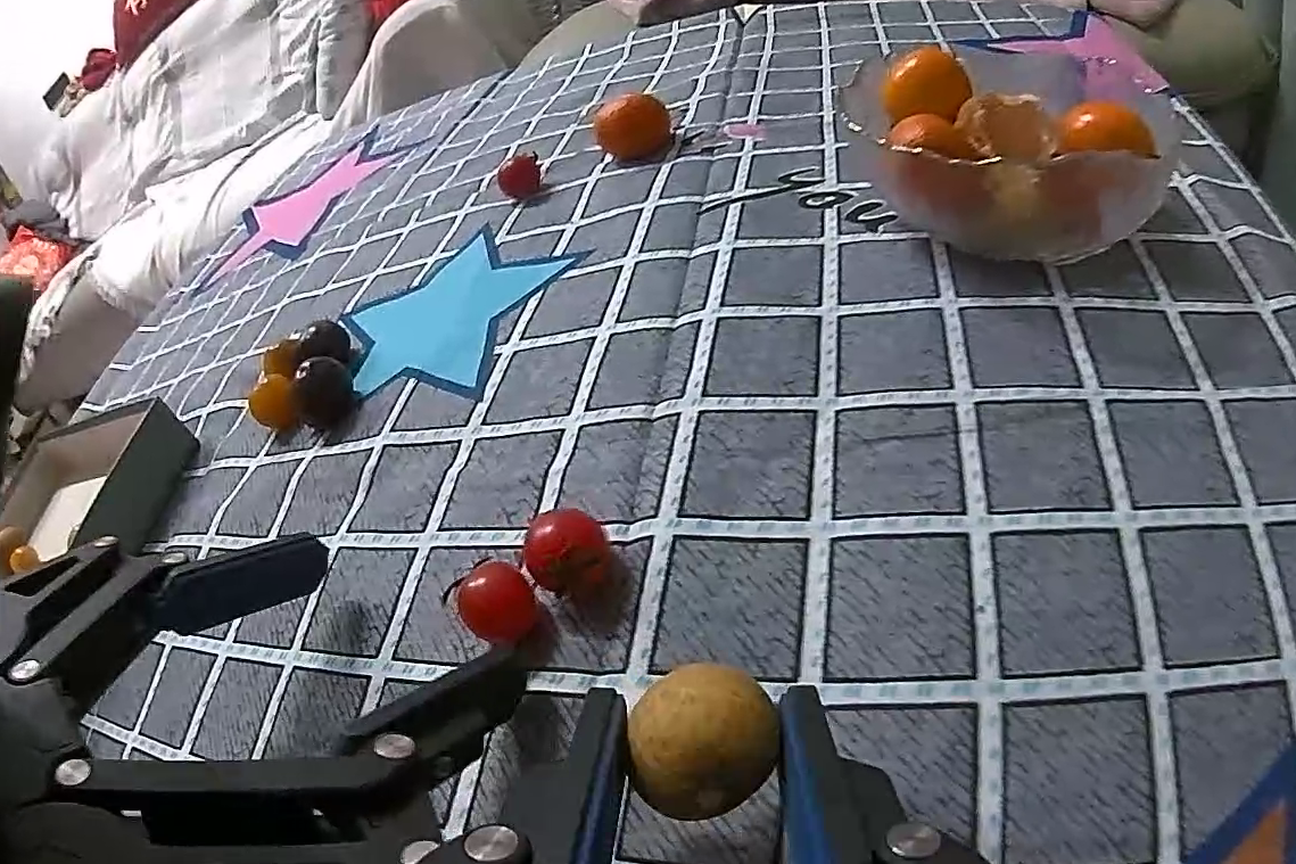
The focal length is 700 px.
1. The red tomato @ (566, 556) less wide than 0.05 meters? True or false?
true
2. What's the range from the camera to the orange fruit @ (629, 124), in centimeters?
30.0 centimeters
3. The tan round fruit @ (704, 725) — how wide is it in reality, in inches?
0.9 inches
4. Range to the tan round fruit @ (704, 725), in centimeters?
10.6 centimeters
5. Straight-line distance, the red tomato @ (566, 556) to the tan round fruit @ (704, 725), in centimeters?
7.4 centimeters
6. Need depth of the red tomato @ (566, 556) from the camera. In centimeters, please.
16.8 centimeters
